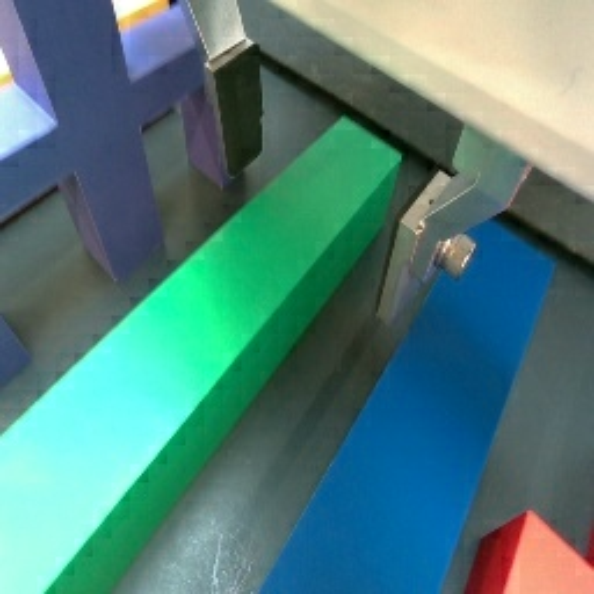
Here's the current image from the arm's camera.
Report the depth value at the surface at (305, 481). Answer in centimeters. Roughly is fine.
14
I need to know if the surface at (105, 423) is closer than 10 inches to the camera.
yes
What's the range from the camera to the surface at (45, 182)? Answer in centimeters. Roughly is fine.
13
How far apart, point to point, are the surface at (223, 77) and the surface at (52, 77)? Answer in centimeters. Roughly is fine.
6
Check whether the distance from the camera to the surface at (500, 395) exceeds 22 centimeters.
no
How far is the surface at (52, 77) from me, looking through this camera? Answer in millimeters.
118
